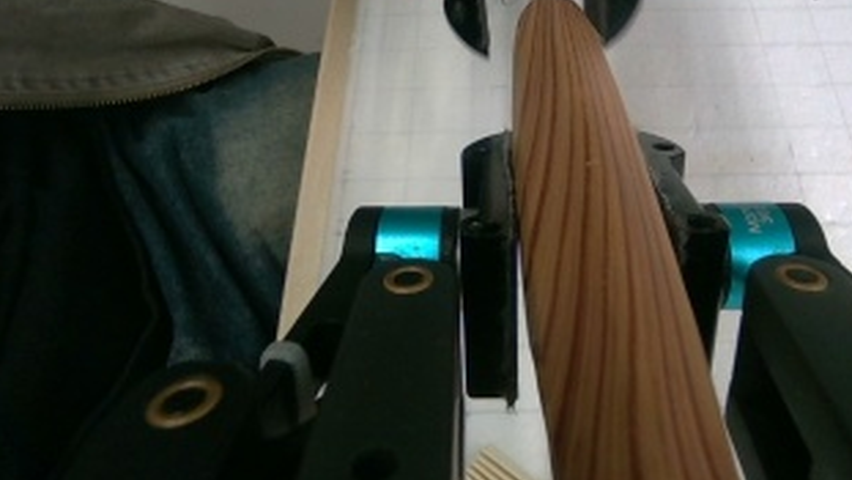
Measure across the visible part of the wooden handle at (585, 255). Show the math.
True span ≈ 1.9 cm
Edges: (523, 273), (666, 234)
Span in pixels = √((666 − 523)² + (273 − 234)²) = 148 px
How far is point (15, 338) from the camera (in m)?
0.218
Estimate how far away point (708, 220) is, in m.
0.075
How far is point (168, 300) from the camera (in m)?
0.271
